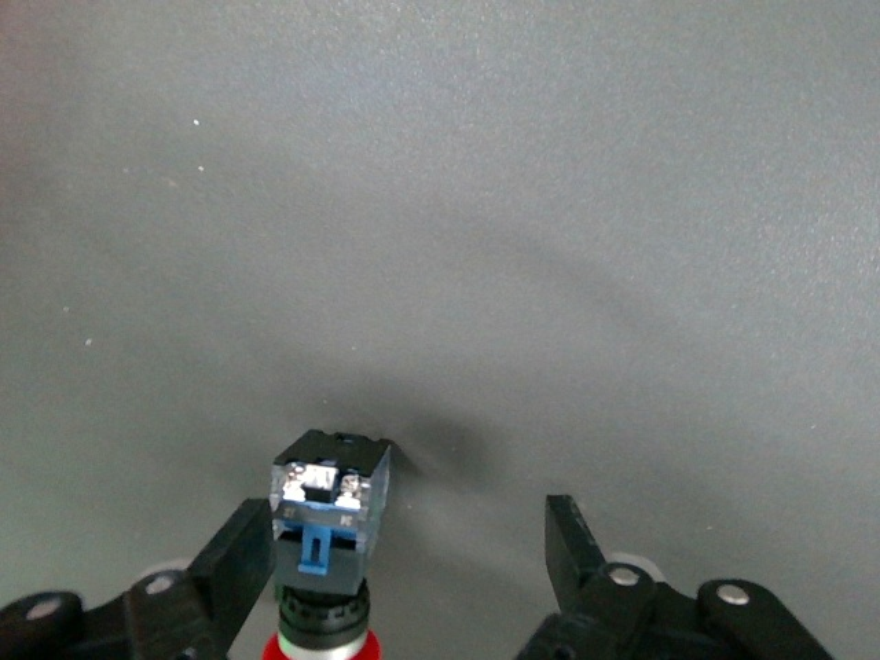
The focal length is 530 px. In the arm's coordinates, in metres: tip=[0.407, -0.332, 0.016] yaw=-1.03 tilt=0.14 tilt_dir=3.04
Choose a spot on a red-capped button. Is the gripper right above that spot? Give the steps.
Red-capped button: at (325, 530)
Going straight down, the gripper lands at: (421, 495)
Offset right in the image: about -0.023 m
Offset up in the image: about 0.009 m (measured in the arm's xy plane; from this camera angle, the point appears below the landing spot)
Image right, in the arm's axes = (cos(yaw), sin(yaw)) = (cos(-1.03), sin(-1.03)) = (0.515, -0.857)
Image up, in the arm's axes = (-sin(yaw), cos(yaw)) = (0.857, 0.515)
Move = offset right * image right + offset up * image up = -0.023 * (0.515, -0.857) + 0.009 * (0.857, 0.515) = (-0.004, 0.024) m
Goal = tip + move = (0.407, -0.332) + (-0.004, 0.024) = (0.403, -0.308) m
Length of the move = sqrt((-0.004)^2 + 0.024^2) = 0.024 m
Lined up (within 0.02 m)? 0.024 >= 0.02, so no
